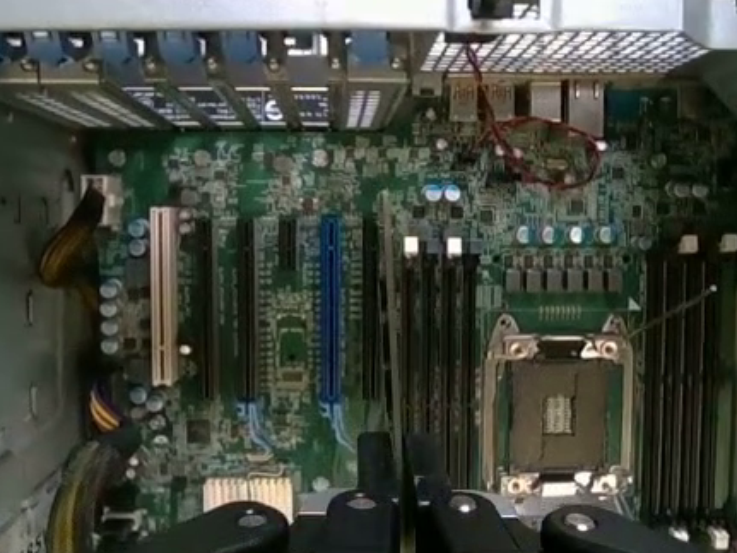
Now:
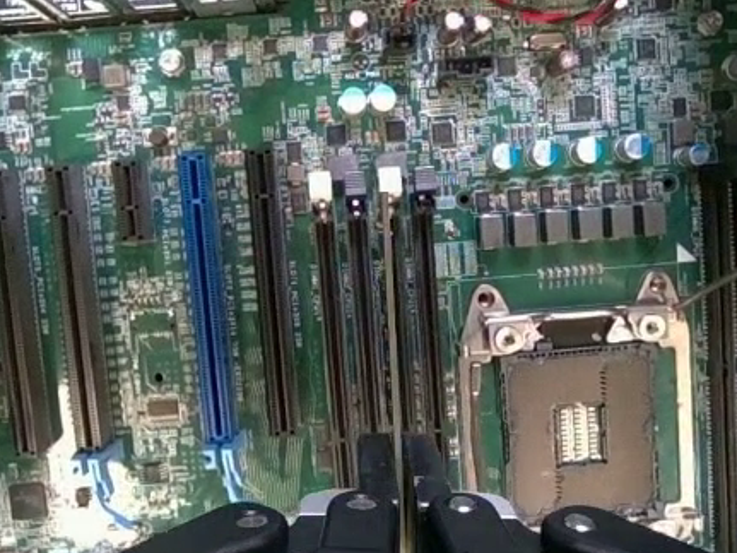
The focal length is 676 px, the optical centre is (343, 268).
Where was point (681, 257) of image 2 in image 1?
[631, 306]
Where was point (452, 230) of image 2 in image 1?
[487, 277]
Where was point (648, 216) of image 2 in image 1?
[612, 278]
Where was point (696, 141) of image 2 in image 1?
[645, 233]
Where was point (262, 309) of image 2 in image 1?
[364, 318]
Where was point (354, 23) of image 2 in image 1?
[439, 146]
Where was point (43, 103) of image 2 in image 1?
[235, 176]
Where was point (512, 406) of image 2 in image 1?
[516, 393]
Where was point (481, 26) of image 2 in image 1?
[516, 154]
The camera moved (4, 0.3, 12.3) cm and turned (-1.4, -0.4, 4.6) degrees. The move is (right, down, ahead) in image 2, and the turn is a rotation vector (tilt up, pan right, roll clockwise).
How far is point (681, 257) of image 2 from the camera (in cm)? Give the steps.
Match in image 1: (631, 306)
Lens distortion: small
With the camera's turn undone = (631, 306) rotated by (1.4, 0.4, -4.6) degrees = (638, 266)
Parallax in x = 638 − 681 = -43 px
Pixels from centre = 638 − 343 = 295 px
Depth = (focal length × move right − pixels from centre × move ahead) ÷ parallax = (676 × 4 − 295 × 12.3) ÷ (-43) = (2704 − 3628.5) ÷ (-43) = -924.5 ÷ (-43) = 21.5 cm
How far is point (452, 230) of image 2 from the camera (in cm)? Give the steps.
Match in image 1: (487, 277)
Lens distortion: small
With the camera's turn undone = (487, 277) rotated by (1.4, 0.4, -4.6) degrees = (492, 249)
Parallax in x = 492 − 452 = 40 px
Pixels from centre = 492 − 343 = 149 px
Depth = (focal length × move right − pixels from centre × move ahead) ÷ parallax = (676 × 4 − 149 × 12.3) ÷ 40 = (2704 − 1832.7) ÷ 40 = 871.3 ÷ 40 = 21.8 cm
